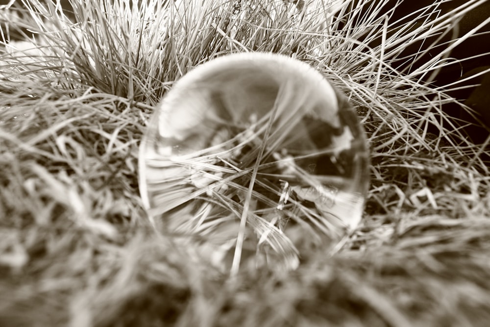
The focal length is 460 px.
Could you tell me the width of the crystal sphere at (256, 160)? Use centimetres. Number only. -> 8.0
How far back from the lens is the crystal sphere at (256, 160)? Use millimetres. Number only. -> 172
